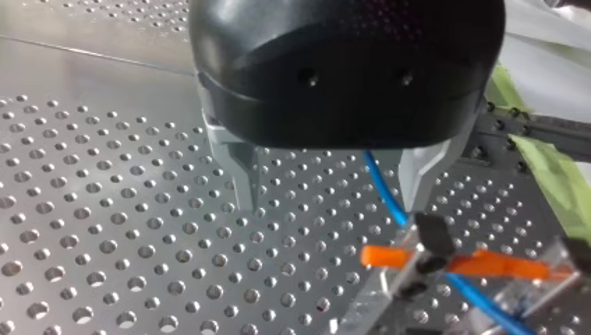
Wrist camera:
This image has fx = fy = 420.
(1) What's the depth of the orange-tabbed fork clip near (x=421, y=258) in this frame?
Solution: That's 6.1 centimetres.
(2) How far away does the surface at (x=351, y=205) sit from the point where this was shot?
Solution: Maybe 29.8 centimetres.
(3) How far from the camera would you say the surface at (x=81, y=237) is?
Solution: Looks like 23.2 centimetres.
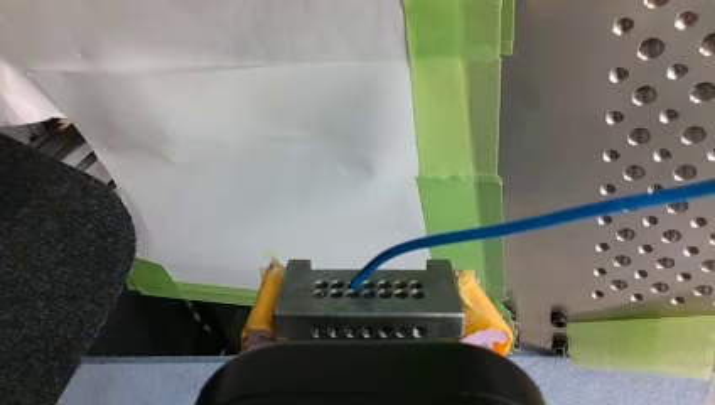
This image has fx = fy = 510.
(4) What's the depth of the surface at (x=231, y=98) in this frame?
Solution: That's 28.4 centimetres.
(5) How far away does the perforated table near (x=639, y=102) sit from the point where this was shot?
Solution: Maybe 21.0 centimetres.
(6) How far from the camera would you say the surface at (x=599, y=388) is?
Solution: Looks like 36.1 centimetres.
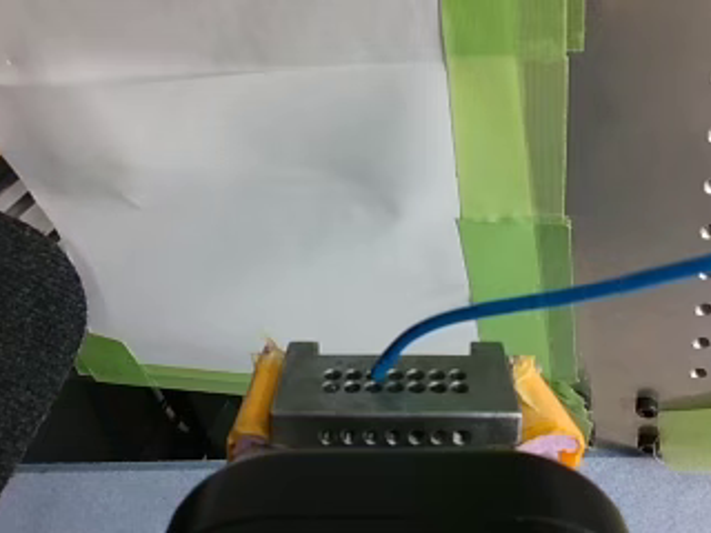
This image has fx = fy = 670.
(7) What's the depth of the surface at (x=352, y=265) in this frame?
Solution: That's 31.2 centimetres.
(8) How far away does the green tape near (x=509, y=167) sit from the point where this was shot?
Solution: Maybe 24.5 centimetres.
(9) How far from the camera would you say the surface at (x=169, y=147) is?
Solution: Looks like 31.1 centimetres.
